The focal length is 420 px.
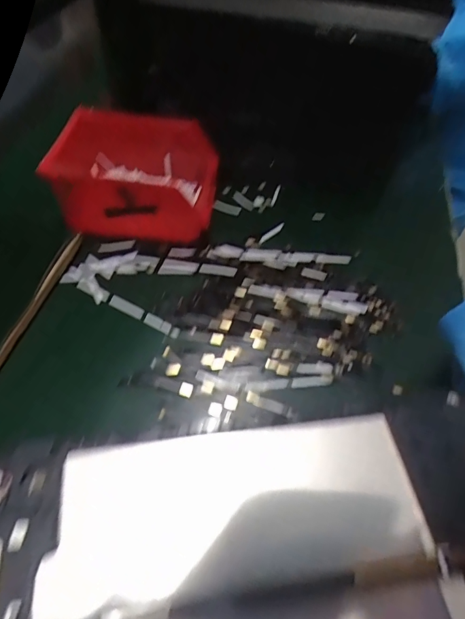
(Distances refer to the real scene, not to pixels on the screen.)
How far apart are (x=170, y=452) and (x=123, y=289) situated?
222 millimetres

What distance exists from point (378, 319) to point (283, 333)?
0.08 metres

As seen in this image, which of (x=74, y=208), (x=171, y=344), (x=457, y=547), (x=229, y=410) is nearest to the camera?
(x=457, y=547)

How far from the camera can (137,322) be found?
1.123ft

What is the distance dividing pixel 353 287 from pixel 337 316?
38mm

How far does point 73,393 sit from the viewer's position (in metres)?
0.30

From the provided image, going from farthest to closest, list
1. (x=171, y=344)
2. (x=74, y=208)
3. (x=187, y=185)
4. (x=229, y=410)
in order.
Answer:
1. (x=187, y=185)
2. (x=74, y=208)
3. (x=171, y=344)
4. (x=229, y=410)

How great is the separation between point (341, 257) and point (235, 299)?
0.385 ft

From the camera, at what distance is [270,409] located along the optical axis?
0.30 meters

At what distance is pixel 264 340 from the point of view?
33.5 centimetres

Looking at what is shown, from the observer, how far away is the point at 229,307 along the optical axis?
1.157 ft

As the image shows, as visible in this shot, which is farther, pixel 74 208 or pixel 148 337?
pixel 74 208

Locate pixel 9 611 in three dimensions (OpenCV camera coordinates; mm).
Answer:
(-69, 93, 129)

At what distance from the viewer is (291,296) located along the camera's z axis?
361mm

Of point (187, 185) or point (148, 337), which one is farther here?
point (187, 185)

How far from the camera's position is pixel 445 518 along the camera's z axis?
15.6cm

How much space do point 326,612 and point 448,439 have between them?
8.3cm

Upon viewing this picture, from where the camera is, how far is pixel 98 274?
0.37m

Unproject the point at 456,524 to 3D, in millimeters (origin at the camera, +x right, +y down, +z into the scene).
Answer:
(83, 80, 155)

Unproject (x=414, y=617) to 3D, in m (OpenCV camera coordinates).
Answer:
(0.059, 0.101, 0.136)

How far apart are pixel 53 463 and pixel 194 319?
196 mm

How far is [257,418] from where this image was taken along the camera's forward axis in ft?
0.97

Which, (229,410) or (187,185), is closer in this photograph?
(229,410)
